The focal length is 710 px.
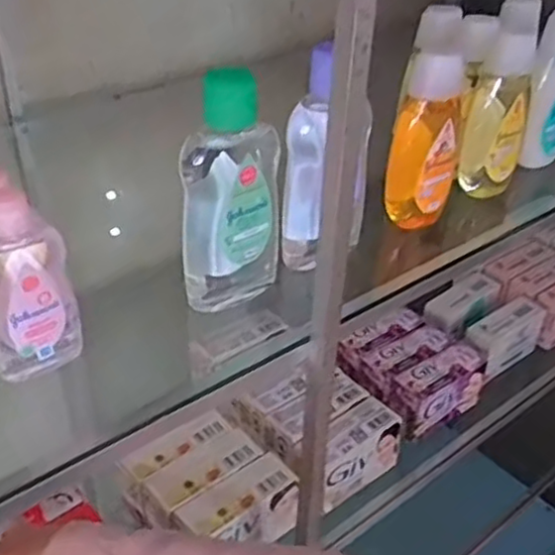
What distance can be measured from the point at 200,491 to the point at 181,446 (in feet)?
0.15

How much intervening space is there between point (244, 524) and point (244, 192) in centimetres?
25.6

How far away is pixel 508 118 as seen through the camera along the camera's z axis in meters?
0.50

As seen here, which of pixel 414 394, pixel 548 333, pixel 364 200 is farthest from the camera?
pixel 548 333

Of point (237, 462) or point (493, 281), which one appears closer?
point (237, 462)

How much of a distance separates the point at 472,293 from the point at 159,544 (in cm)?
45.9

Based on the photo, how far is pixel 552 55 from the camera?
544 millimetres

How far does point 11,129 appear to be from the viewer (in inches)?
25.33

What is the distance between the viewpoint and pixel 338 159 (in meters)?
0.32

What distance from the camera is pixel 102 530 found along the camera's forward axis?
0.41m

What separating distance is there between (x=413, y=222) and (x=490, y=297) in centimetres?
28.8

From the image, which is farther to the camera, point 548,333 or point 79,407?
point 79,407

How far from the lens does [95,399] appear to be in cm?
83.8

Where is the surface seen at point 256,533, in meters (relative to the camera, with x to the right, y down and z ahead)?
(-0.015, 0.186, 0.511)

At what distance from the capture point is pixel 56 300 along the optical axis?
1.126ft

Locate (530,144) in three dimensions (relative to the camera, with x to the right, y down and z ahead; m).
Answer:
(0.201, -0.106, 0.564)

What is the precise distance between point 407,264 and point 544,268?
0.32 m

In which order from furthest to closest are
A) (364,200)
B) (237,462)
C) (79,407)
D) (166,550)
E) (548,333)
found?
(79,407), (548,333), (237,462), (364,200), (166,550)

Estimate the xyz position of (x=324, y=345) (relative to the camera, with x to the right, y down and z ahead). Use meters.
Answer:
(0.026, 0.037, 0.388)

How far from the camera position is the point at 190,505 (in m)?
0.50

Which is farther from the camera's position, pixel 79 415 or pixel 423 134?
pixel 79 415

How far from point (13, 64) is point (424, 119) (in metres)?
0.36

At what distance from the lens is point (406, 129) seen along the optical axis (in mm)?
494
